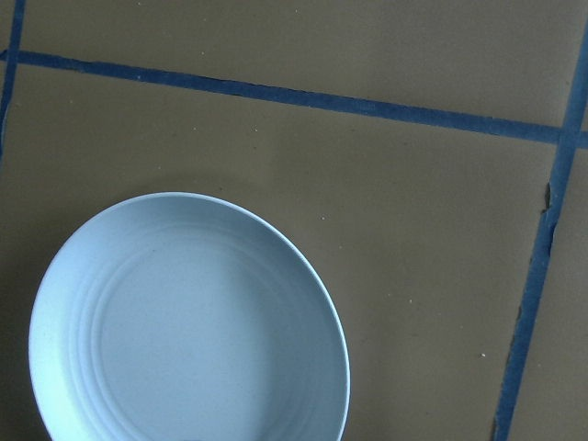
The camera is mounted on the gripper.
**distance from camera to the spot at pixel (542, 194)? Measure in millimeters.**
257

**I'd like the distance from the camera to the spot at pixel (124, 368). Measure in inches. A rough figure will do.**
12

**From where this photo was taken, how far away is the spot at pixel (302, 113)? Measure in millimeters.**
285

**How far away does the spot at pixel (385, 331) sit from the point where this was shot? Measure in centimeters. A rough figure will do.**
28

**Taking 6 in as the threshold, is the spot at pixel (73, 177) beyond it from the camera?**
Yes.

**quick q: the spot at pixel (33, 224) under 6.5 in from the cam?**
No.

